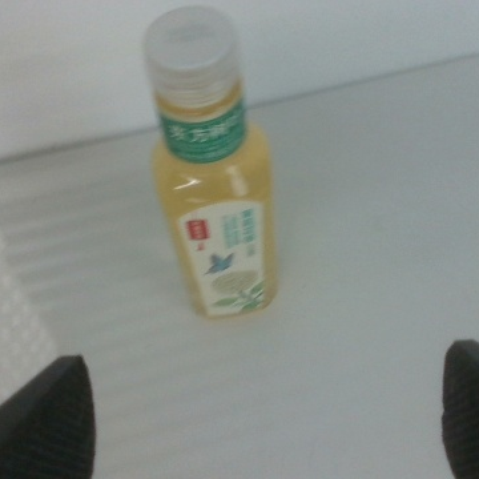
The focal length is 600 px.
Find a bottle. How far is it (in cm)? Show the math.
Position in the image: (209, 155)
Edges: (152, 166), (268, 155)
Span in the image = sqrt((268 - 152)**2 + (166 - 155)**2) = 117 px
Real span ~ 5.8 cm
Depth = focal length * real span / span in the image = 600 * 5.8 / 117 = 29.7 cm
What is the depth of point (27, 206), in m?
0.477
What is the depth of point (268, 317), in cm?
40.3
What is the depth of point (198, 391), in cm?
37.7
